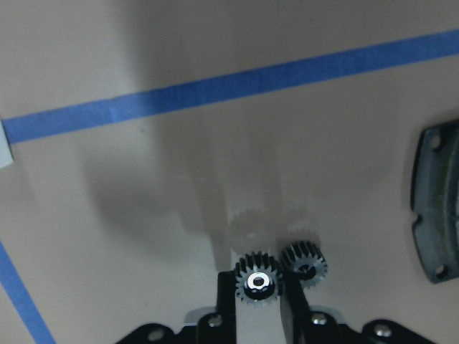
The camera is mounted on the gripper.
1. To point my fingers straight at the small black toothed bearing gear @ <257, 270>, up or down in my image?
up
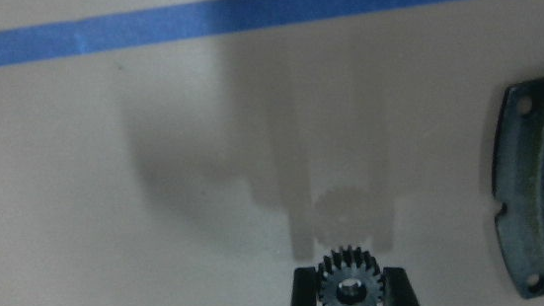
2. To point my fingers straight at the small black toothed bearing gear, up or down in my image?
up
